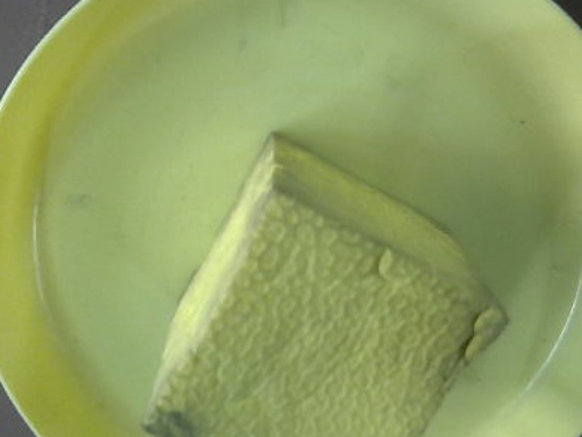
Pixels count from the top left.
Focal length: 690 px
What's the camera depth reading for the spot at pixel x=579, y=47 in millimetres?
173
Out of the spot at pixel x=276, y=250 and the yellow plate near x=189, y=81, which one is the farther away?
yellow plate near x=189, y=81
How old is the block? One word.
Unknown
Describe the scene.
A pale yellowish block with a bumpy, textured top sits on a round, light-coloured plate. The plate has a raised rim, and the block runs off the bottom edge of the view. A dark surface shows at the corners, and everything has a yellow-green tint.
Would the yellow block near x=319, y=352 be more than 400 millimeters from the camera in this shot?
no
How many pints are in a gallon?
Eight pints
